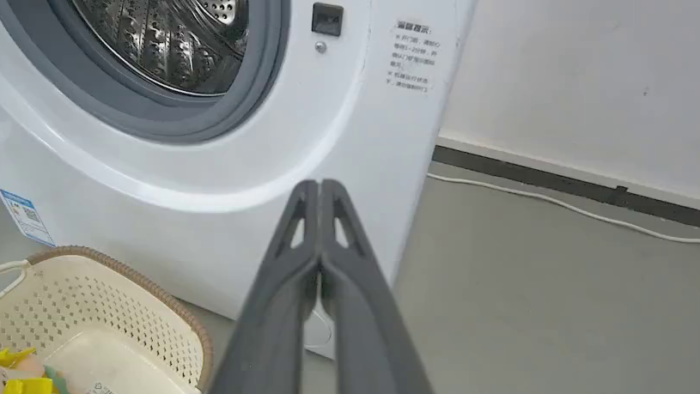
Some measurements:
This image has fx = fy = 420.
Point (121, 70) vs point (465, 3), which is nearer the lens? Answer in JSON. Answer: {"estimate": "point (465, 3)"}
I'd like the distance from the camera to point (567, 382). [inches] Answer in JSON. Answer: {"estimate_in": 25.4}
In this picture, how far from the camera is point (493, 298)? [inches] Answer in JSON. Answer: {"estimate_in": 29.1}
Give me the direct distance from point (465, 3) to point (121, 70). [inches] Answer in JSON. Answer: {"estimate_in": 16.8}
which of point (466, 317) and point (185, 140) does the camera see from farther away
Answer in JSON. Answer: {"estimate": "point (466, 317)"}
